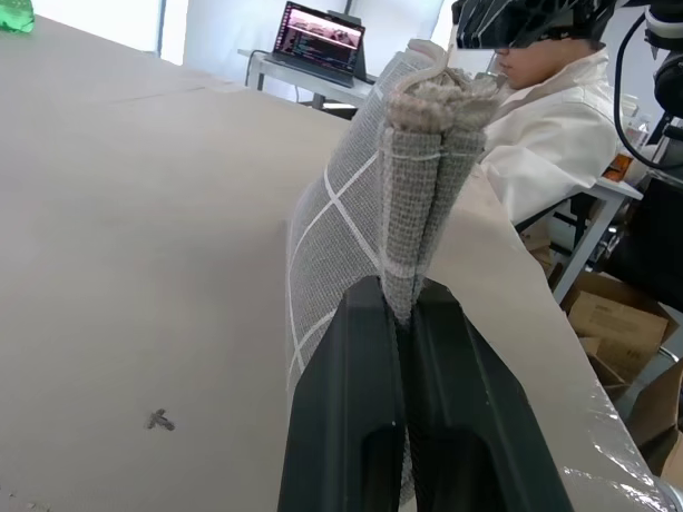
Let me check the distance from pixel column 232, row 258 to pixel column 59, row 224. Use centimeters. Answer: My estimate is 8.8 centimeters.
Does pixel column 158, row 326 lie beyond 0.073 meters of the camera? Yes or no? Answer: yes
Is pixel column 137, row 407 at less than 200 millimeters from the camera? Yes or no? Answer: yes
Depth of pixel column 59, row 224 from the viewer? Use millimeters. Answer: Estimated at 226 millimeters.
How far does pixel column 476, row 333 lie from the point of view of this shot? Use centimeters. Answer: Roughly 7.0 centimeters from the viewpoint.
